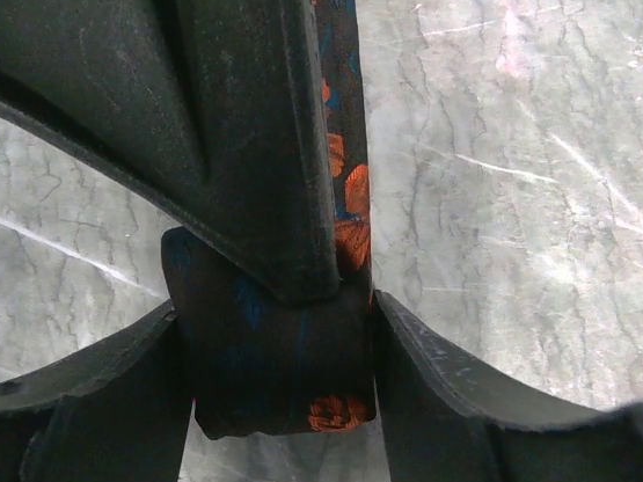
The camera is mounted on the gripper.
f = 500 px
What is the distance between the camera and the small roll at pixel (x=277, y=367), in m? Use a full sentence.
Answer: The depth of the small roll at pixel (x=277, y=367) is 0.112 m.
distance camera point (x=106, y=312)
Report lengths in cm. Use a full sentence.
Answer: The camera is separated from point (x=106, y=312) by 15.7 cm.
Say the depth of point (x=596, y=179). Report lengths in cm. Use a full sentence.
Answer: Along the camera's viewing axis, point (x=596, y=179) is 15.8 cm out.
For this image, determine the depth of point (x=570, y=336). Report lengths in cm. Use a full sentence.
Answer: The depth of point (x=570, y=336) is 15.2 cm.
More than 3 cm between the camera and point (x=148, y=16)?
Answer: yes
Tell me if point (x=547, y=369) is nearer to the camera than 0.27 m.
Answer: yes
